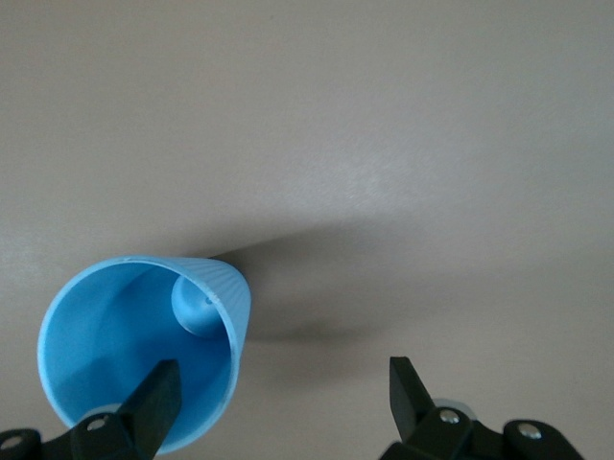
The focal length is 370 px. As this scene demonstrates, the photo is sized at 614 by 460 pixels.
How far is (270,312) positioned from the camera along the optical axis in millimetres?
258

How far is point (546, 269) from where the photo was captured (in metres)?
0.253

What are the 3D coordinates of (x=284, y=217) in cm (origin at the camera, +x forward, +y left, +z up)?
(25.4, 1.7, 1.0)

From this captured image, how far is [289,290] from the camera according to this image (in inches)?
10.10

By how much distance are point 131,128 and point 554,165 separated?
0.288m

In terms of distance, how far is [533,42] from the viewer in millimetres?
245

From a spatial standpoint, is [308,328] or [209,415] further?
[308,328]

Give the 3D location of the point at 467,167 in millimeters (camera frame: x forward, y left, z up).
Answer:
(250, -107, 44)

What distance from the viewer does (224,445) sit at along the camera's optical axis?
0.862 ft

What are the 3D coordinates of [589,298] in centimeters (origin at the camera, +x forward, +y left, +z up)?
(25.3, -19.3, -4.6)

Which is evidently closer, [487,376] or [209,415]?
[209,415]

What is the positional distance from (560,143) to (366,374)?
8.11 inches

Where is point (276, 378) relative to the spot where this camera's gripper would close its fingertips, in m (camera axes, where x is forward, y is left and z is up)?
(0.096, 0.012, -0.043)

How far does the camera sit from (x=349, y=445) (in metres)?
0.261

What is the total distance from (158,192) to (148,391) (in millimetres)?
161

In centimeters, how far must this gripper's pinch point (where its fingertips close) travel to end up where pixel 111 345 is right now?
9.7

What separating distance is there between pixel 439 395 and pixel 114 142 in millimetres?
286

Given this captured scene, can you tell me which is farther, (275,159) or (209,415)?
(275,159)

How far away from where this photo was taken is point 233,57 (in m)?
0.249

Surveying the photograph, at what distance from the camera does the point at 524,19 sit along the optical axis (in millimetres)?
244

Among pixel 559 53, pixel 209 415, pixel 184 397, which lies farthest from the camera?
pixel 559 53

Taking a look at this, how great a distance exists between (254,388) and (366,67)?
0.768 feet

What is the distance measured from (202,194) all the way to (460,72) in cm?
19.2

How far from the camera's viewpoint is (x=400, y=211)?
0.827ft

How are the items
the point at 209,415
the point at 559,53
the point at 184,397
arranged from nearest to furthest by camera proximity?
the point at 209,415 → the point at 184,397 → the point at 559,53

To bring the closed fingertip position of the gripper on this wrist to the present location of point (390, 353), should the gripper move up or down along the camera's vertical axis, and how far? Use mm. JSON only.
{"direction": "down", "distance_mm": 25}

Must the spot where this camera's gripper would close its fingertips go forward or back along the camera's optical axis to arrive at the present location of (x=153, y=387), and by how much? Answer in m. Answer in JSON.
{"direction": "back", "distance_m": 0.037}
